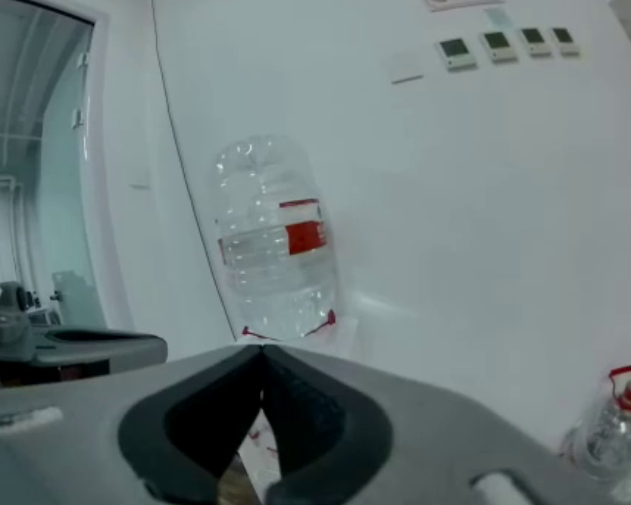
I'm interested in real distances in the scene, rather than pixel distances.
Query: Distance of the spot at pixel (221,283) relative to the spot at pixel (84,168)? Roughly is fine.
Result: 70 cm
Query: Where along the depth axis is the spot at pixel (412,351), counting from the camera? Roughly is fine.
Result: 61 cm
Query: Is the spot at pixel (415,273) nearer to the point the photo was taken from than the spot at pixel (221,283)?
Result: Yes
Query: At what distance from the camera does the spot at pixel (452,277) appear? Roughly is fine.
Result: 56 cm
Query: The spot at pixel (84,168) is how far from the camera? Roughly is fine.
Result: 51 cm
Query: What's the depth of the spot at pixel (406,119) in this frame? Roughly is fine.
Result: 52 cm
